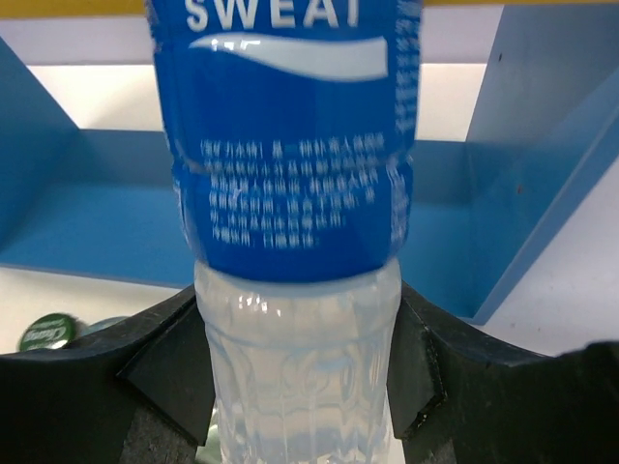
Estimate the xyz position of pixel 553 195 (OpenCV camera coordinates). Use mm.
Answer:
(110, -16, 176)

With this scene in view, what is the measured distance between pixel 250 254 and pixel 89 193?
1.456 ft

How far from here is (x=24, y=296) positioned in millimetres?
385

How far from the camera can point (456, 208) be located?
37.5 cm

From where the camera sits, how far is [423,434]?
0.078 m

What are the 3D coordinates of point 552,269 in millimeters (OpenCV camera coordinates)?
(212, 35, 339)

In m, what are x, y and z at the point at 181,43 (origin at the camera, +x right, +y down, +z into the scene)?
(-0.024, -0.033, 0.066)

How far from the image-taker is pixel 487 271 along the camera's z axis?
0.281m

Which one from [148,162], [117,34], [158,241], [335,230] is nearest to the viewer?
[335,230]

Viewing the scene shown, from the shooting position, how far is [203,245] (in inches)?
3.27

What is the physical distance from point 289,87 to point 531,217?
0.599 ft

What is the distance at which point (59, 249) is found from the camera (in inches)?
15.81

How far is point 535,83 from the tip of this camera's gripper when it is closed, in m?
0.174

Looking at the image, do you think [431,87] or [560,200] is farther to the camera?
[431,87]

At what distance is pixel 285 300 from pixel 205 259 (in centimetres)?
2.0

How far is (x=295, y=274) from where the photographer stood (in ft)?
0.259

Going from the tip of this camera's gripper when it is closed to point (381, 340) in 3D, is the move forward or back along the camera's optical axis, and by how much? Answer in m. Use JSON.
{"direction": "back", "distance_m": 0.053}

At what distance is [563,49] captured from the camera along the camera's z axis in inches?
6.96

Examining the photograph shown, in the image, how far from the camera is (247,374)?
0.091m

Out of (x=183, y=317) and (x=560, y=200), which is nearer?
(x=183, y=317)

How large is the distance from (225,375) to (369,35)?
8.3 cm

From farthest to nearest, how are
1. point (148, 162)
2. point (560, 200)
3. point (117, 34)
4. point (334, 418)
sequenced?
point (117, 34)
point (148, 162)
point (560, 200)
point (334, 418)

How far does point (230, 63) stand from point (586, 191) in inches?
6.61

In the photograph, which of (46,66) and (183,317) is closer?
(183,317)

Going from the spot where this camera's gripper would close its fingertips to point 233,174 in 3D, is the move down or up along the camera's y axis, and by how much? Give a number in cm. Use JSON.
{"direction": "up", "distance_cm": 2.9}

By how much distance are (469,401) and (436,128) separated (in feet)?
1.408

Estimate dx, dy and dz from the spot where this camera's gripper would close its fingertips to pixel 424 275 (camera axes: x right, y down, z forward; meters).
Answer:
(0.101, 0.022, 0.193)
